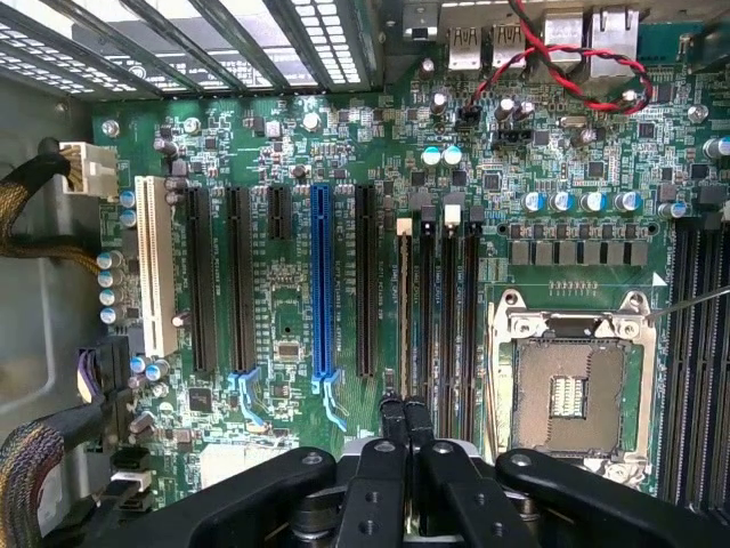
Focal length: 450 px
Relative to the camera, the spot at (289, 436) sits at a depth of 22.9 centimeters.
From the lens, the spot at (243, 526) is about 8.5 centimeters away.
The spot at (243, 526) lies at a distance from the spot at (142, 316) of about 17.3 centimeters.
The picture puts the spot at (84, 117) at a depth of 21.8 centimeters.
The camera is separated from the spot at (142, 316) by 22.9 centimeters.
Measured from the camera, the spot at (235, 246) is 21.1 centimeters away.
The spot at (188, 45) lies at roughly 15.6 centimeters from the camera.
The distance from the camera to the spot at (614, 513) is 8.2 centimeters.
